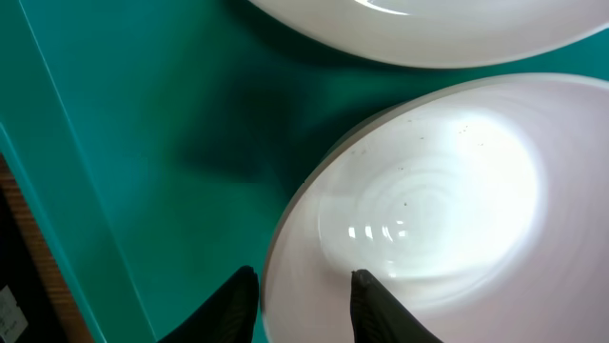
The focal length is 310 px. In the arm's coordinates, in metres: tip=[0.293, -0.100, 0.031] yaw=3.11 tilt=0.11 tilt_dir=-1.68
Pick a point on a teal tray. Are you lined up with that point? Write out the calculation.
Teal tray: at (178, 108)
Where the gripper would land: (302, 251)
Gap right in the image ≈ -0.045 m
Gap up in the image ≈ 0.048 m
Image right, in the arm's axes = (cos(yaw), sin(yaw)) = (cos(3.11), sin(3.11)) = (-1.000, 0.032)
Image up, in the arm's axes = (-sin(yaw), cos(yaw)) = (-0.032, -1.000)
Move = gap right × image right + gap up × image up = -0.045 × (-1.000, 0.032) + 0.048 × (-0.032, -1.000) = (0.043, -0.049) m
New position = tip + move = (0.293, -0.100) + (0.043, -0.049) = (0.336, -0.149) m
Distance to move = √(0.043² + (-0.049)²) = 0.065 m
Lined up (within 0.02 m)? 0.065 ≥ 0.02, so no
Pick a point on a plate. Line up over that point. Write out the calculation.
Plate: at (451, 201)
Where the gripper would land: (302, 251)
Gap right in the image ≈ 0.057 m
Gap up in the image ≈ 0.015 m
Image right, in the arm's axes = (cos(yaw), sin(yaw)) = (cos(3.11), sin(3.11)) = (-1.000, 0.032)
Image up, in the arm's axes = (-sin(yaw), cos(yaw)) = (-0.032, -1.000)
Move = gap right × image right + gap up × image up = 0.057 × (-1.000, 0.032) + 0.015 × (-0.032, -1.000) = (-0.057, -0.013) m
New position = tip + move = (0.293, -0.100) + (-0.057, -0.013) = (0.236, -0.113) m
Distance to move = √((-0.057)² + (-0.013)²) = 0.058 m
Lined up before moving (within 0.02 m)? 0.058 ≥ 0.02, so no
